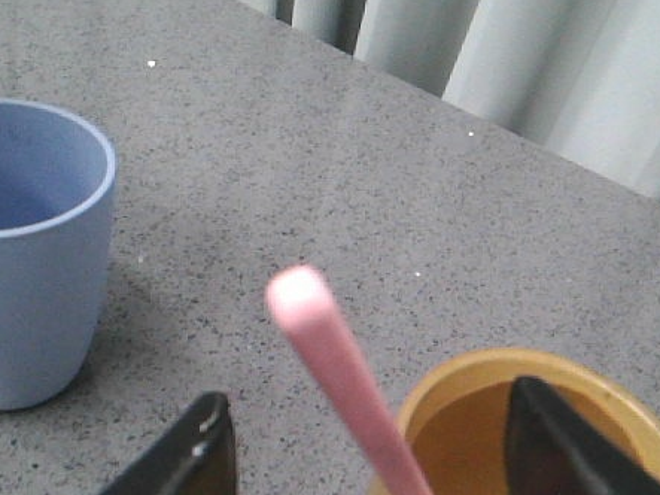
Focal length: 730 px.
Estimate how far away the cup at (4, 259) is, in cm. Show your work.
Actual size: about 11.7 cm
Edge pixels: (4, 100), (4, 409)
Size in pixels = 409 - 100 = 309 px
Depth = focal length * actual size / size in pixels = 730 * 11.7 / 309 = 27.6 cm
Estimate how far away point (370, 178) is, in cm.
47.6
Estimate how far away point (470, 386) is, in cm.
19.8
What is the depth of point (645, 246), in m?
0.485
